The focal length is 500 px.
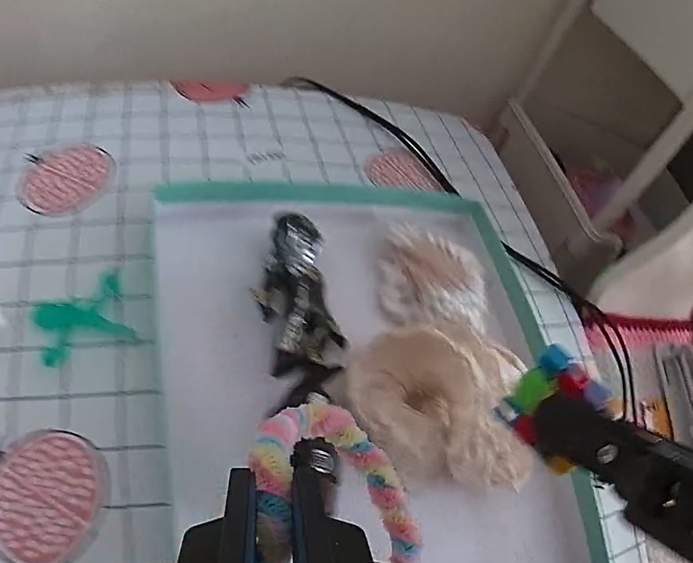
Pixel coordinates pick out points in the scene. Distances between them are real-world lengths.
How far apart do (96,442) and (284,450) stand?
13.4 centimetres

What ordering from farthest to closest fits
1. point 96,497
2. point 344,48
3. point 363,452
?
point 344,48, point 96,497, point 363,452

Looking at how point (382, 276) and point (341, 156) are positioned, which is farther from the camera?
point (341, 156)

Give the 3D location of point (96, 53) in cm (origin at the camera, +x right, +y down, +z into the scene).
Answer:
(-23.0, -23.5, 40.3)

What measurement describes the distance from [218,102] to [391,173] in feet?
0.500

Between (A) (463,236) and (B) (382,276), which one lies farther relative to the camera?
(A) (463,236)

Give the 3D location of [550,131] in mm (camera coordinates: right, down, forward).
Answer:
(263, -196, 575)

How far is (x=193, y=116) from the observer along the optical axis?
36.3 centimetres

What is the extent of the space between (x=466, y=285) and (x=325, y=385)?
10.9 cm

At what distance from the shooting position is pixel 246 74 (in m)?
0.475

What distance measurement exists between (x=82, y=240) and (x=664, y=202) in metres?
0.760

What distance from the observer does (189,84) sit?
387 millimetres

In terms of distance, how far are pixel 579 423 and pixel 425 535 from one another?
12.7 centimetres

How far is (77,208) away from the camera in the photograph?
0.281 m

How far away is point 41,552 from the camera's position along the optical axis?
0.542 feet

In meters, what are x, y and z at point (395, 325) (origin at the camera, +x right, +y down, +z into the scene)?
(0.030, 0.026, 0.296)

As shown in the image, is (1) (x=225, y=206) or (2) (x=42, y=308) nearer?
(2) (x=42, y=308)

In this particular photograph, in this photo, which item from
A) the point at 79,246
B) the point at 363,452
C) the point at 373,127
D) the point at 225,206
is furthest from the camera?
the point at 373,127

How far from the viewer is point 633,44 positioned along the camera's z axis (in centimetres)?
37.8

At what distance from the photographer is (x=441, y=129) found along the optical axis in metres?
0.461

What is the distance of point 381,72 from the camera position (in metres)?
0.510

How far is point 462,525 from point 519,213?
28.1 centimetres

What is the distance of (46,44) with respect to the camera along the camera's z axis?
375mm
